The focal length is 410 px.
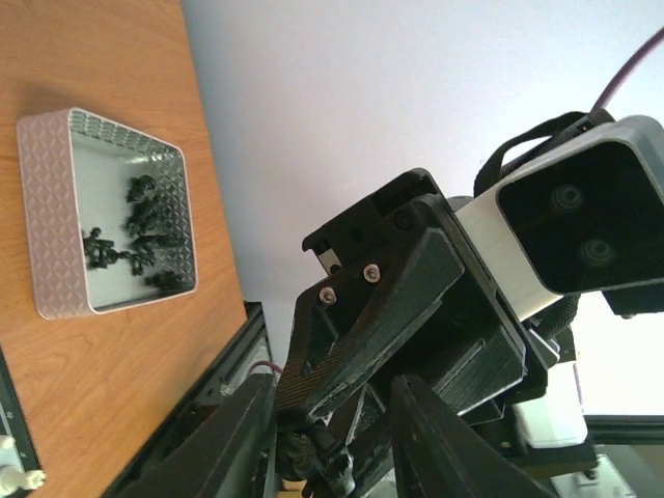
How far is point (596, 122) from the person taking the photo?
182 mm

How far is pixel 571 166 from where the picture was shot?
11.5 centimetres

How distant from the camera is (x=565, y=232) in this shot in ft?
0.413

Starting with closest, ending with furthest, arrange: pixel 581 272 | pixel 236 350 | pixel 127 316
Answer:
pixel 581 272 < pixel 127 316 < pixel 236 350

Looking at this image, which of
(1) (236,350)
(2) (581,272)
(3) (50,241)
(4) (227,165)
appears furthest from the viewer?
(4) (227,165)

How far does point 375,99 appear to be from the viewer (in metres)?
0.668

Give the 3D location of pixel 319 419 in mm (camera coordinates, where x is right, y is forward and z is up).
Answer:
(-2, 100, -42)

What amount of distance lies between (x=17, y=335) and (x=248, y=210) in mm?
471

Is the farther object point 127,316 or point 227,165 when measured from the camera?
point 227,165

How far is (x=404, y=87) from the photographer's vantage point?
657 mm

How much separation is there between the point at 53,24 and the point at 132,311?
0.941 ft

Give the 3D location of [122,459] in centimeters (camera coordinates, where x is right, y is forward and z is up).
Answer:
(-20.5, 40.1, -20.9)

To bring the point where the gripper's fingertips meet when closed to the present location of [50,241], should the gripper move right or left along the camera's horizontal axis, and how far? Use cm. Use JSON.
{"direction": "left", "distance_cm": 22.3}

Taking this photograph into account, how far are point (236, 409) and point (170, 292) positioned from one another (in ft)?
1.446

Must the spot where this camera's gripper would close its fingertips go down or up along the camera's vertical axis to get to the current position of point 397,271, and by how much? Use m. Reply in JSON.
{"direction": "up", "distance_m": 0.028}

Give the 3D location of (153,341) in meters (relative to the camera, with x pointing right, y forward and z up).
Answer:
(-0.203, 0.467, -0.106)

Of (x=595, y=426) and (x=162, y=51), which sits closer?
(x=162, y=51)

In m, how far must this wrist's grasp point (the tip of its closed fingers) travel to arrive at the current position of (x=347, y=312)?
0.060

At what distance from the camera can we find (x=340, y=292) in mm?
155

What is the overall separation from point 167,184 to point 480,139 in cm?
48.5

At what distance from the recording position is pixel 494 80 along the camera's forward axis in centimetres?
63.3

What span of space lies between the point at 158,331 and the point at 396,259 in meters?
0.424

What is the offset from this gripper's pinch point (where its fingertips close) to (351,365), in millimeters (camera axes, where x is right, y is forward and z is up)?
(4, 10, 5)

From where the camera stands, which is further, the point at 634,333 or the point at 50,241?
the point at 634,333

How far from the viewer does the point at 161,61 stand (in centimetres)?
54.3

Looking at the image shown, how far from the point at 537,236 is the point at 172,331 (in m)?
0.472

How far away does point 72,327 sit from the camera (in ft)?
1.176
